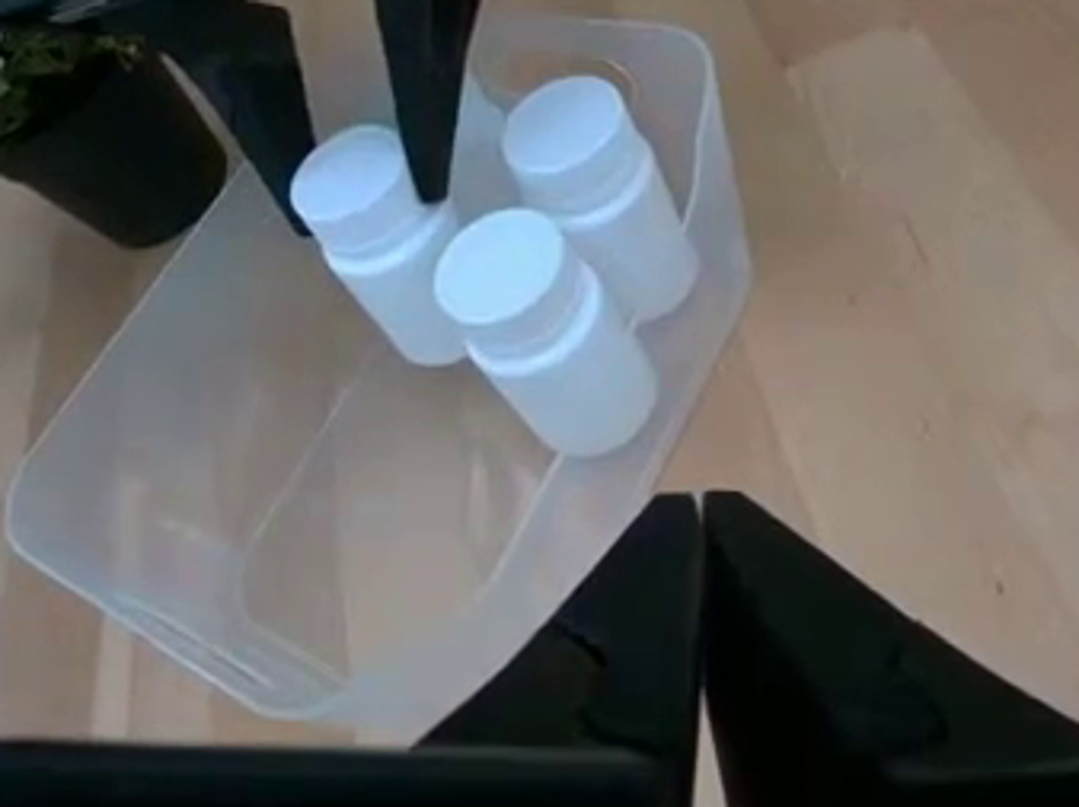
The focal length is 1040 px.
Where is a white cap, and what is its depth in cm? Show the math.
Location: (576, 148)
Endpoints: (515, 174), (628, 114)
Apparent span = sqrt((628 - 515)**2 + (174 - 114)**2) = 128 px
Actual span ~ 3.4 cm
Depth = focal length * actual span / apparent span = 1040 * 3.4 / 128 = 27.6 cm
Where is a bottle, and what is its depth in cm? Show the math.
Location: (553, 349)
Endpoints: (493, 380), (603, 287)
Apparent span = sqrt((603 - 493)**2 + (380 - 287)**2) = 144 px
Actual span ~ 3.7 cm
Depth = focal length * actual span / apparent span = 1040 * 3.7 / 144 = 26.7 cm
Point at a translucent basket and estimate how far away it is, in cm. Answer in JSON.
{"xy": [292, 496], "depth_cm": 34.3}
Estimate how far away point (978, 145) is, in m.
0.32
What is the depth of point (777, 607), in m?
0.08
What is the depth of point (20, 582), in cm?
36.8
